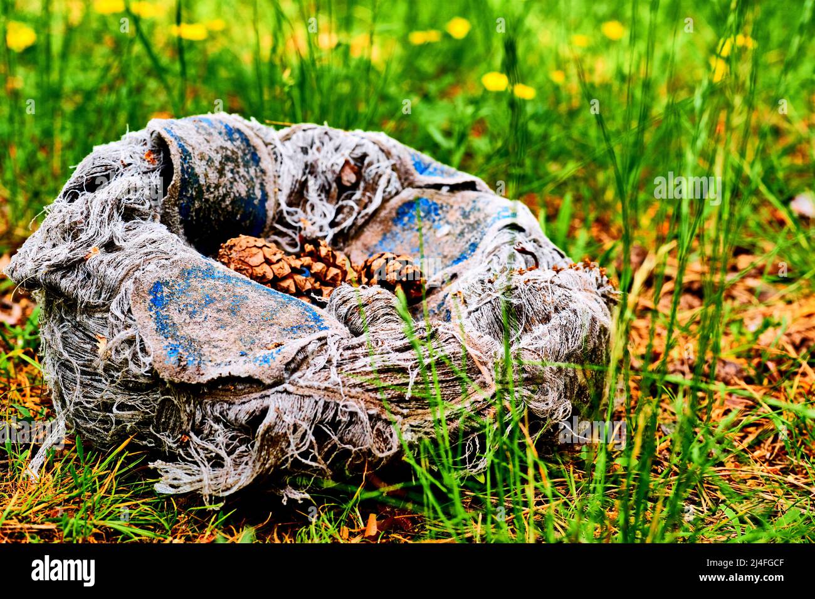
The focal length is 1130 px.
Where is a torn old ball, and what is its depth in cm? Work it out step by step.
Position in the image: (276, 342)
Endpoints: (7, 273), (610, 322)
Size in the image = √((610 − 7)² + (322 − 273)²) = 605 px
True size ≈ 21.1 cm
Distance = focal length × true size ÷ size in the image = 1130 × 21.1 ÷ 605 = 39.4 cm
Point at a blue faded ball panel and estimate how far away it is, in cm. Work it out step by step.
Position in the image: (222, 322)
Endpoints: (133, 311), (337, 328)
Size in the image = √((337 − 133)² + (328 − 311)²) = 205 px
True size ≈ 6.9 cm
Distance = focal length × true size ÷ size in the image = 1130 × 6.9 ÷ 205 = 38.0 cm
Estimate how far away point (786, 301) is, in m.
0.53
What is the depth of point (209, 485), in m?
0.37
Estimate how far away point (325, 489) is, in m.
0.38
